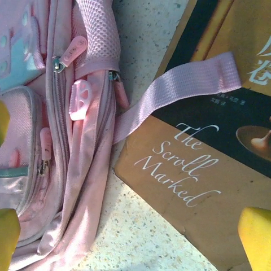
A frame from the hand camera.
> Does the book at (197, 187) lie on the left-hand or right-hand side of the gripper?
right
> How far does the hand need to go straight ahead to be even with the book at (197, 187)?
55 millimetres
